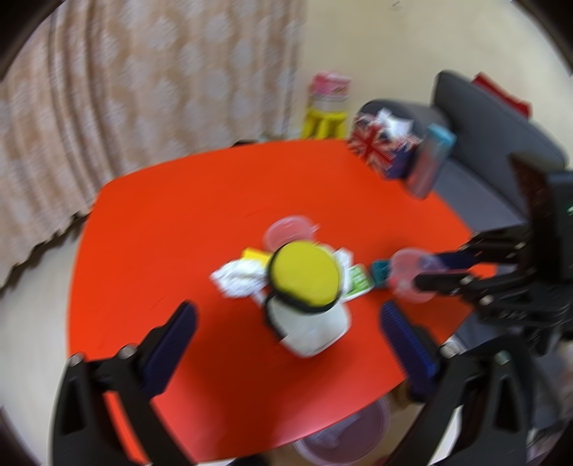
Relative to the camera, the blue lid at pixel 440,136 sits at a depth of 305 mm.
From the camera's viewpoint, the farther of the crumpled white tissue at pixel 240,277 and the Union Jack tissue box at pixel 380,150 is the Union Jack tissue box.
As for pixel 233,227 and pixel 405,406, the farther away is pixel 405,406.
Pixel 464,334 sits 615 mm from the camera.
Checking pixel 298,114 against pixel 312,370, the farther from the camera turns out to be pixel 298,114.
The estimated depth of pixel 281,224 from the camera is 241 mm.
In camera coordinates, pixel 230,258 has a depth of 271 mm.
